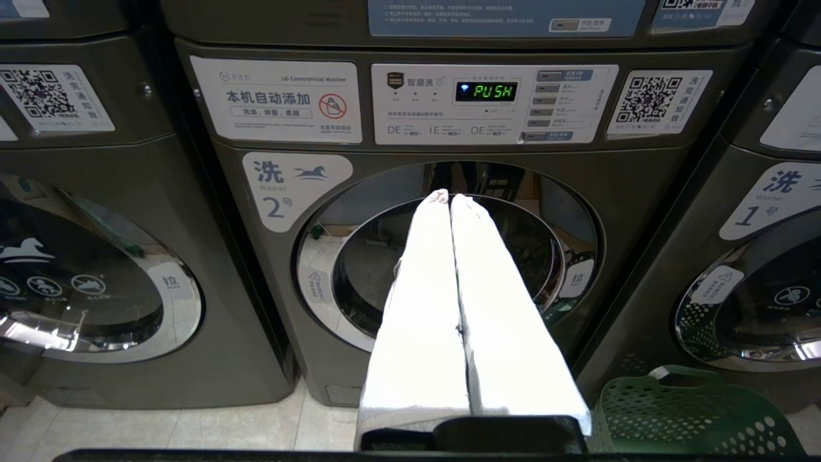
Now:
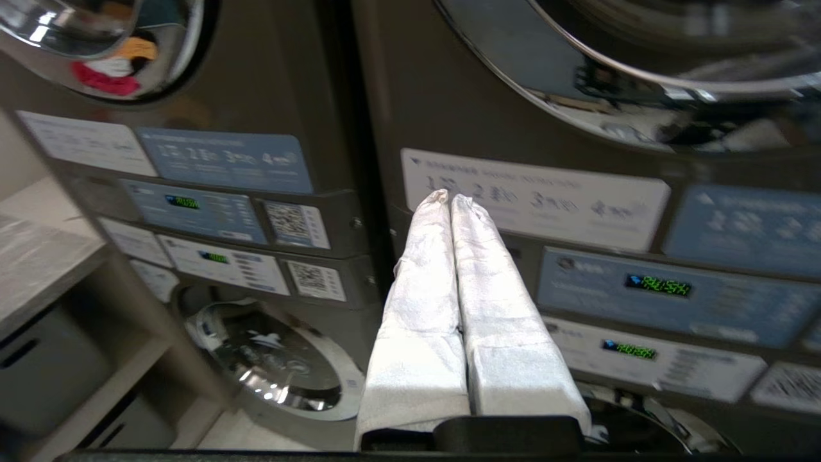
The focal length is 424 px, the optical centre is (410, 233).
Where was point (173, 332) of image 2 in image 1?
out of view
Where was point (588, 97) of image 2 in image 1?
out of view
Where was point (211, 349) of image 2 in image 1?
out of view
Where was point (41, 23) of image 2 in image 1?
out of view
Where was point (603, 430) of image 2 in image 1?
hidden
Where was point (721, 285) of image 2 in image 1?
out of view
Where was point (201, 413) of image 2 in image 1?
out of view
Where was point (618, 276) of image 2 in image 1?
out of view
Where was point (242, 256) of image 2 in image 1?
out of view
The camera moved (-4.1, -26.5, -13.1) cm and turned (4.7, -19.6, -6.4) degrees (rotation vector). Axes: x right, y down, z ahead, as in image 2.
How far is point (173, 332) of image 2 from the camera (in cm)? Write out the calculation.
In image 1: out of view, so can't triangulate
Depth by eye ≈ 118.0 cm
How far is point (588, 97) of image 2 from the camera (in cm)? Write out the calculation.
In image 1: out of view, so can't triangulate
Depth by eye ≈ 35.8 cm
